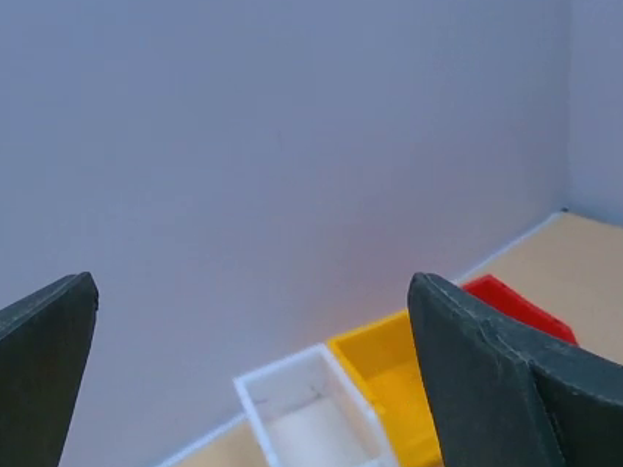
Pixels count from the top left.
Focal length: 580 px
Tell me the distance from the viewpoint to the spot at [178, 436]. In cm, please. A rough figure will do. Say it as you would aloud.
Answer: Sixty-nine centimetres.
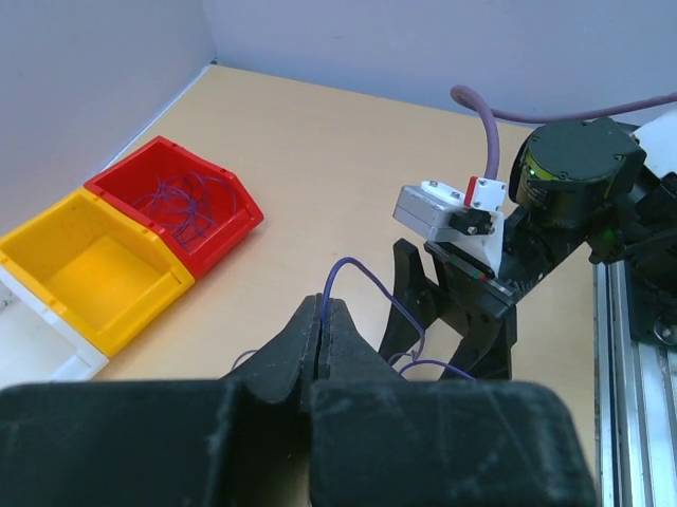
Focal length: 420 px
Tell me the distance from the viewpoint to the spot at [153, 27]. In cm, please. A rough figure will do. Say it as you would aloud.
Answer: Sixty-five centimetres.
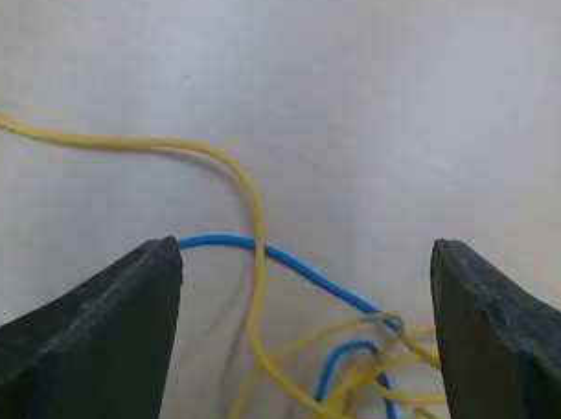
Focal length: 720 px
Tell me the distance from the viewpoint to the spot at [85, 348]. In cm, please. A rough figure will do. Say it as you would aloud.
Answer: Ten centimetres.
